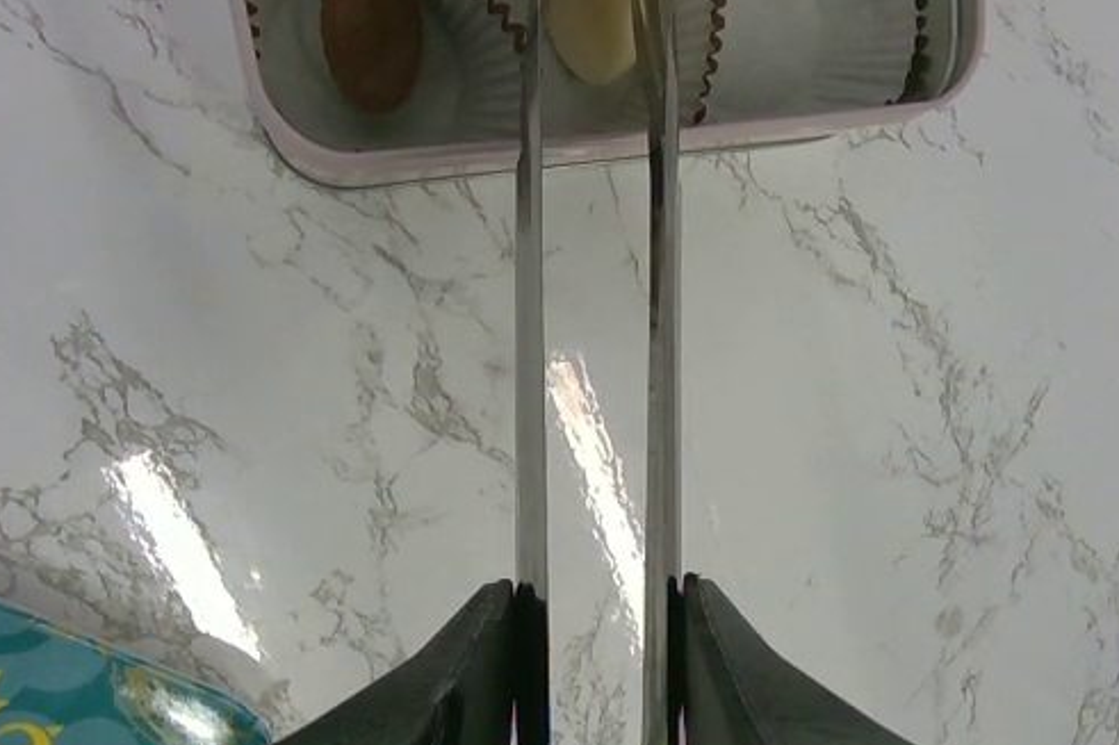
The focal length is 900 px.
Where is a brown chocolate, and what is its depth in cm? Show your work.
Pixel: (372, 30)
Edge pixels: (322, 27), (422, 27)
Span in the image = 422 − 322 = 100 px
Physical span ≈ 2.4 cm
Distance = focal length × physical span / span in the image = 900 × 2.4 / 100 = 21.6 cm
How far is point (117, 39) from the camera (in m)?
0.218
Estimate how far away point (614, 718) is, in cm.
30.6
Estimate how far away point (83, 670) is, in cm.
24.5
